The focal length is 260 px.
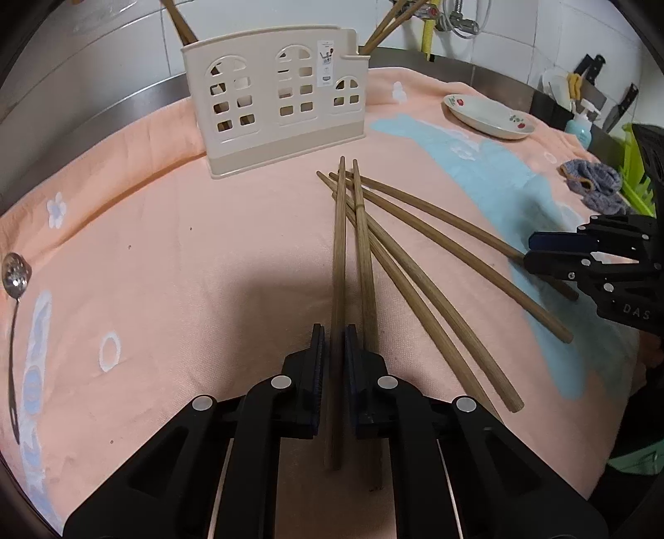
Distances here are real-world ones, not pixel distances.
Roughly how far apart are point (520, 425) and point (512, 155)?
36.1cm

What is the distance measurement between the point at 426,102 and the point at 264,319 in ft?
1.550

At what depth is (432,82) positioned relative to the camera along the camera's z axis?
1.202 ft

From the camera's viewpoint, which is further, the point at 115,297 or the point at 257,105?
the point at 257,105

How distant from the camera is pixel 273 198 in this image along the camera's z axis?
0.203 meters

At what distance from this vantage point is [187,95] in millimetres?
215

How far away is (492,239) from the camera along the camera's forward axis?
0.552 ft

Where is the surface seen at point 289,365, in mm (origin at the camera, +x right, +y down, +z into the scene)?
(-17, 36, 89)

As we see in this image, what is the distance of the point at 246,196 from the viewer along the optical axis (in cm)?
20.6

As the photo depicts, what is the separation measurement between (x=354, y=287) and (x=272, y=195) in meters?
0.113

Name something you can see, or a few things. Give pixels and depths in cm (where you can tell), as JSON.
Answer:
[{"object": "peach towel", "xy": [166, 257], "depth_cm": 16.2}, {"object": "beige utensil holder", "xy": [274, 104], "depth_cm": 20.1}, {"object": "metal slotted spoon", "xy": [15, 282]}]

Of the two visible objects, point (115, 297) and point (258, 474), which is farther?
point (115, 297)

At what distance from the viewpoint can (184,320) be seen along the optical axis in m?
0.131

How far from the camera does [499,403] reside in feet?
0.324

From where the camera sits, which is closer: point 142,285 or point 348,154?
point 142,285

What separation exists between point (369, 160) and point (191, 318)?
0.712ft

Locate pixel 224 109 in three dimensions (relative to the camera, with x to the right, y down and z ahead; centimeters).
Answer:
(-10.0, -14.4, 18.4)

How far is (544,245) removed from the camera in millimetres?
146
